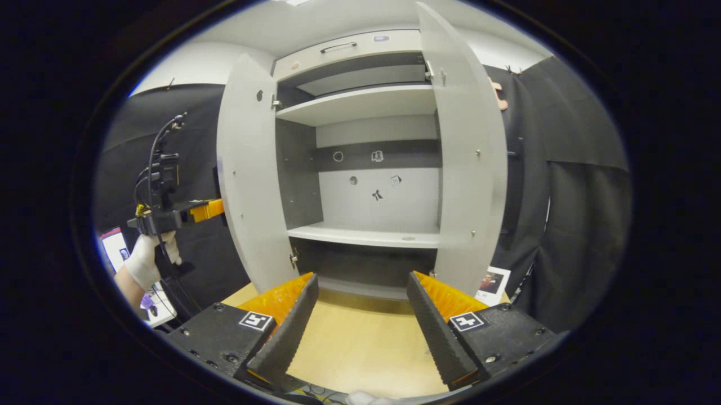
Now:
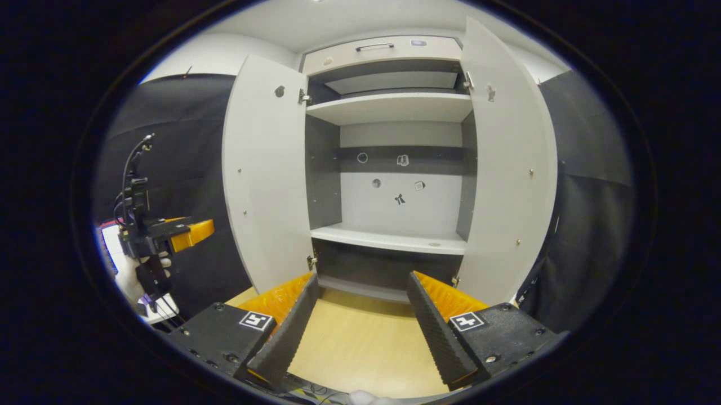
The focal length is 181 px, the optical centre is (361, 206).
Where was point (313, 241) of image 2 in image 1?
[291, 239]
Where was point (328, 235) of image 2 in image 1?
[306, 234]
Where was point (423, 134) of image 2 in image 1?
[396, 129]
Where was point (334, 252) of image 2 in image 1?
[316, 250]
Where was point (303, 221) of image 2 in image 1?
[280, 221]
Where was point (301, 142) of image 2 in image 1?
[273, 145]
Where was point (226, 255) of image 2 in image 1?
[219, 259]
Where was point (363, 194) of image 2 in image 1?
[341, 192]
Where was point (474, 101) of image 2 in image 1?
[434, 90]
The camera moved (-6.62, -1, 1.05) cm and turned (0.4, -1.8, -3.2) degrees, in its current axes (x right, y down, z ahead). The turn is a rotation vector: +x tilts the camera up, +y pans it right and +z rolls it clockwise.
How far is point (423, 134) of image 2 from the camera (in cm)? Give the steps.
In image 1: (396, 129)
Lens distortion: too large to triangulate
Depth ≈ 61.7 cm
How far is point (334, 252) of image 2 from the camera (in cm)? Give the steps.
In image 1: (316, 250)
Lens distortion: too large to triangulate
Depth ≈ 72.4 cm
